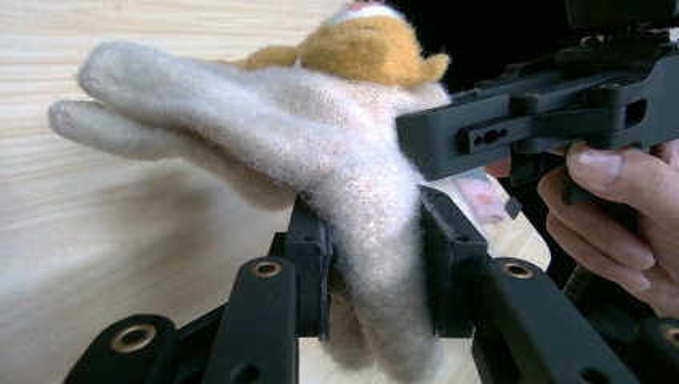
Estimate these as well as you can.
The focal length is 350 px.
The camera sees the plush animal @ (369, 48) at a depth of 0.099 meters.
Along the camera's viewing axis, the surface at (598, 338) is 0.049 meters out.
A string stretched from the plush animal @ (369, 48) to the surface at (341, 88) would measure 0.014 meters.
Looking through the camera, the surface at (224, 39) is about 0.331 meters away.
With the surface at (341, 88) set to zero depth, the surface at (636, 260) sits at 0.061 meters.
Between the surface at (370, 304) and the surface at (495, 148), the more distant from the lens is the surface at (495, 148).
